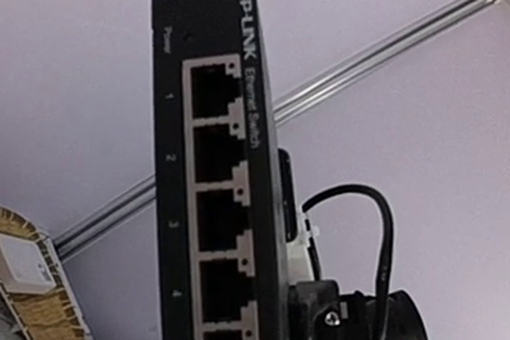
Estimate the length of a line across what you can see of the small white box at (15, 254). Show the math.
Actual span ≈ 8.1 cm
Endpoints: (5, 234), (34, 293)
Apparent span = √((34 - 5)² + (293 - 234)²) = 66 px
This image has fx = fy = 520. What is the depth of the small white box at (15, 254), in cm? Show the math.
Depth = focal length · actual span / apparent span = 520 · 8.1 / 66 = 63.8 cm
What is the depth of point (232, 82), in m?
0.110
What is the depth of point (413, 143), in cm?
80.8
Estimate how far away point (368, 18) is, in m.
0.761
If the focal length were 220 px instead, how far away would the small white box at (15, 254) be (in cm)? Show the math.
Depth = focal length · actual span / apparent span = 220 · 8.1 / 66 = 27.0 cm
